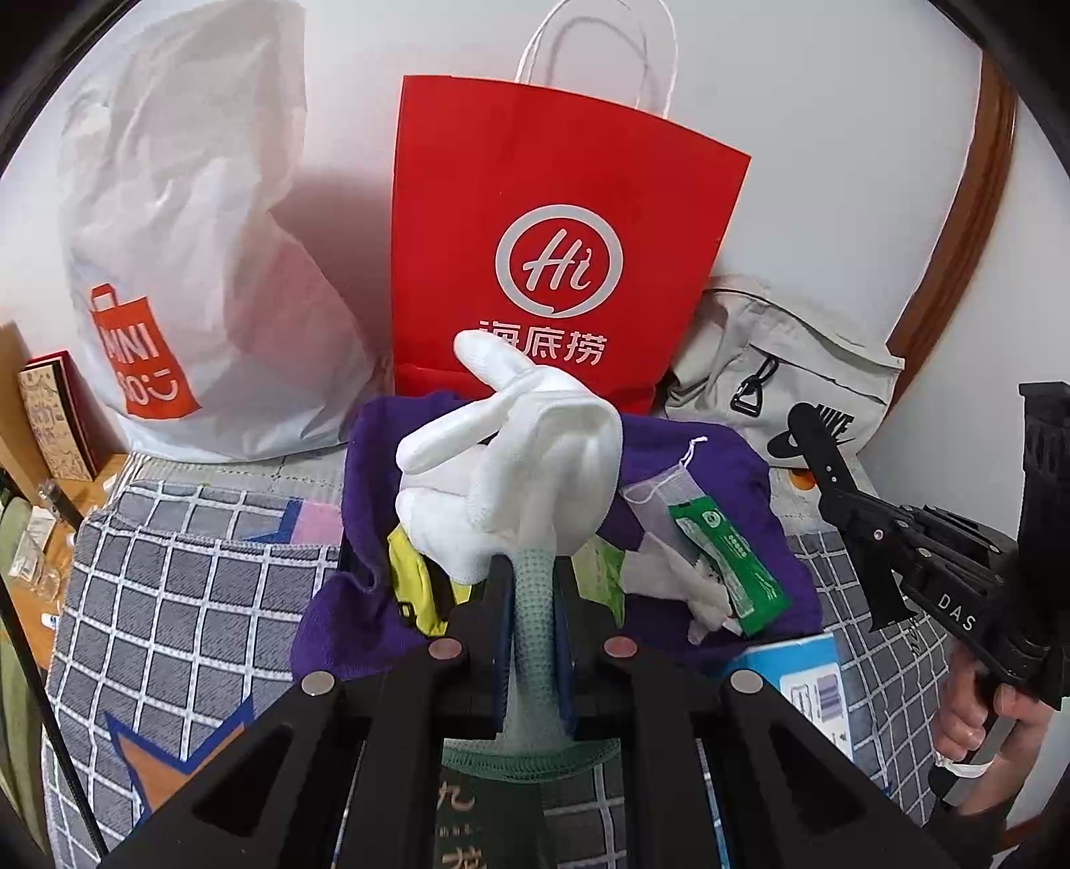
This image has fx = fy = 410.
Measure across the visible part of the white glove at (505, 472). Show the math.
True size ≈ 7.5 cm
Edge pixels: (450, 577), (560, 370)
Size in the image = √((560 − 450)² + (577 − 370)²) = 234 px
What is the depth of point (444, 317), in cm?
27.9
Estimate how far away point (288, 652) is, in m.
0.199
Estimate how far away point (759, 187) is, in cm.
30.3
